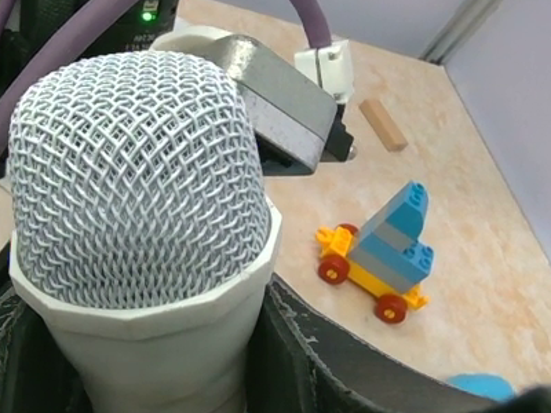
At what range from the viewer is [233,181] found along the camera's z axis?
0.091 m

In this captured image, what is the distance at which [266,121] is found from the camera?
0.514ft

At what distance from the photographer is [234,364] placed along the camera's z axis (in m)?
0.108

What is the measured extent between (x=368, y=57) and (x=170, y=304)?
849 millimetres

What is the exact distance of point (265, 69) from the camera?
0.511ft

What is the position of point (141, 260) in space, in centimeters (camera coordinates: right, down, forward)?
(-2.0, 0.8, 8.5)

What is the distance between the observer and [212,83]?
0.093 meters

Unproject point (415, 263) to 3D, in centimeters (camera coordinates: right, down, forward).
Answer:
(11.9, 4.9, 55.1)

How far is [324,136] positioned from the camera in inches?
6.85

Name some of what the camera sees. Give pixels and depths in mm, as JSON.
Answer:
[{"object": "white microphone", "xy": [139, 214], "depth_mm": 84}]

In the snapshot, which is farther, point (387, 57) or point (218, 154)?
point (387, 57)

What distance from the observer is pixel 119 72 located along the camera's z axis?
9.0cm

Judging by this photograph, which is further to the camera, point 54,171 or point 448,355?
point 448,355

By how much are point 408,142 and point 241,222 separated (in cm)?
70.4

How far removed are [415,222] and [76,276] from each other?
0.459 metres

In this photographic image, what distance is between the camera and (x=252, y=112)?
15.3 centimetres

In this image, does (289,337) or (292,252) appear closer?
(289,337)

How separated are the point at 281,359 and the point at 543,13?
2.952 ft
